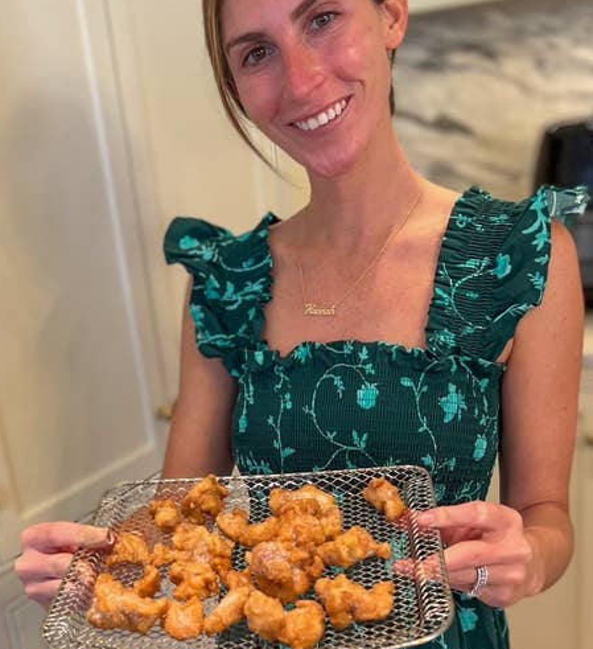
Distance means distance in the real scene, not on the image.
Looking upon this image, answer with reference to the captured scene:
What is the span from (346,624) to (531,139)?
1609 mm

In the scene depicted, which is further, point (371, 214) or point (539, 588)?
point (371, 214)

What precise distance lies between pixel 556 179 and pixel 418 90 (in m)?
0.49

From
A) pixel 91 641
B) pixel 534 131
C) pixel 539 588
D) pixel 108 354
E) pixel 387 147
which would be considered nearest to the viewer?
pixel 91 641

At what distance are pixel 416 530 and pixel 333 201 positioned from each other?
44 cm

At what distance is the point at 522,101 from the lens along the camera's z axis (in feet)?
6.51

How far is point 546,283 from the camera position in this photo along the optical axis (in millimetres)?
848

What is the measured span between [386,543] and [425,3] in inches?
54.3

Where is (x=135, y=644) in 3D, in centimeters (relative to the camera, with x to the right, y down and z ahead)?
(-13, 26, 61)

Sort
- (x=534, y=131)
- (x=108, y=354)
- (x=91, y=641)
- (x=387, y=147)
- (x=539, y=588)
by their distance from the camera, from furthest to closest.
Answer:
(x=534, y=131) > (x=108, y=354) > (x=387, y=147) > (x=539, y=588) > (x=91, y=641)

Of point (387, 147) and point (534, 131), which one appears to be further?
point (534, 131)

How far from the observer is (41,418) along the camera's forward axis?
109cm

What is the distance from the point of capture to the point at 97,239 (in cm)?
120

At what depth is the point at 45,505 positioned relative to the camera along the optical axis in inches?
42.9

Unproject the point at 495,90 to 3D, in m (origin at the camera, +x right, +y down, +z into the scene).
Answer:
(0.49, -0.58, 2.00)

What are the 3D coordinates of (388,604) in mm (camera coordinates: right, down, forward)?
(76, 232, 635)

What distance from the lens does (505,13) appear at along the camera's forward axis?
1952 mm

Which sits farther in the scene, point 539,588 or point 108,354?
point 108,354

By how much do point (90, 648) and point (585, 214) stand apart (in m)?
1.42

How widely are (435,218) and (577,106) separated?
46.8 inches

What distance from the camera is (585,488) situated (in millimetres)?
1614

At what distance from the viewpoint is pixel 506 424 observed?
0.89 metres

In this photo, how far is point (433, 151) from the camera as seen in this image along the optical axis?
2.09 m
